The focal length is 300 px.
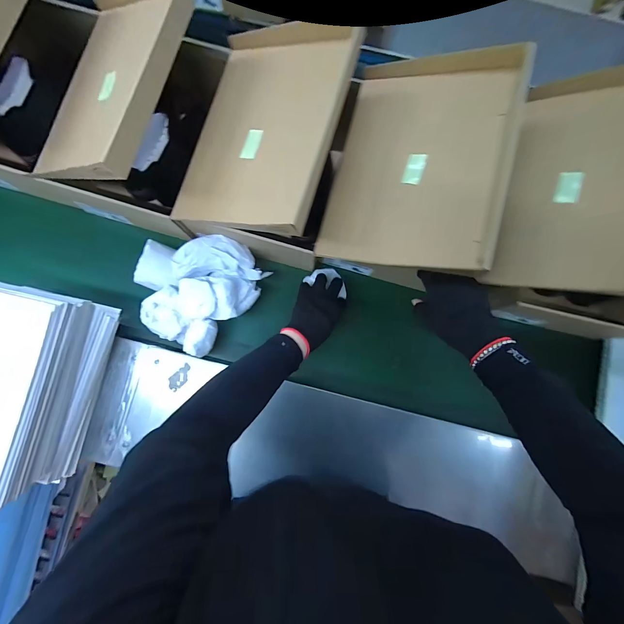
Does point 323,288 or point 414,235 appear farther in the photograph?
point 323,288

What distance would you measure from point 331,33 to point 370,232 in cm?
30.0

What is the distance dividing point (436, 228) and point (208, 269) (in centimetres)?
40.0

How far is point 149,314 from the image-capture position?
546mm

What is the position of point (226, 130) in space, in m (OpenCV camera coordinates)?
(-0.144, -0.307, 0.507)

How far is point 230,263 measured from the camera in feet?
1.83

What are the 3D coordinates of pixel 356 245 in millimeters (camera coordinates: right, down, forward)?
(75, -111, 502)

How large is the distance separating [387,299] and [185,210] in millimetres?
434

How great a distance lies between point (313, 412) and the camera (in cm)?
66.1

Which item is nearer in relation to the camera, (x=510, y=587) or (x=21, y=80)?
(x=510, y=587)

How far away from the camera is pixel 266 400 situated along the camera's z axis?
404mm

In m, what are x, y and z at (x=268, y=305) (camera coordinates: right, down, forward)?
(-0.093, -0.013, 0.646)

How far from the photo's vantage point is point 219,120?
51.2cm

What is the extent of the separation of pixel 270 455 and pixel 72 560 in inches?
17.43

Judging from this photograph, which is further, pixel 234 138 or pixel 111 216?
pixel 111 216

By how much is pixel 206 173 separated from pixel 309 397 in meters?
0.48

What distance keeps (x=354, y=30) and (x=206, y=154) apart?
28.7 cm

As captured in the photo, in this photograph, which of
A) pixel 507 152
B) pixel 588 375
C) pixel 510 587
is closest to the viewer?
pixel 510 587

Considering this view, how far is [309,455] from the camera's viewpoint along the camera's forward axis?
1.999 ft

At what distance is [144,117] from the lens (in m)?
0.42

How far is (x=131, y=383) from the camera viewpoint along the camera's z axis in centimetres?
57.4

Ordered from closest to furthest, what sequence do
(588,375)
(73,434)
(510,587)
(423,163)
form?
(510,587) < (423,163) < (73,434) < (588,375)

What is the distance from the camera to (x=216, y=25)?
2.329ft
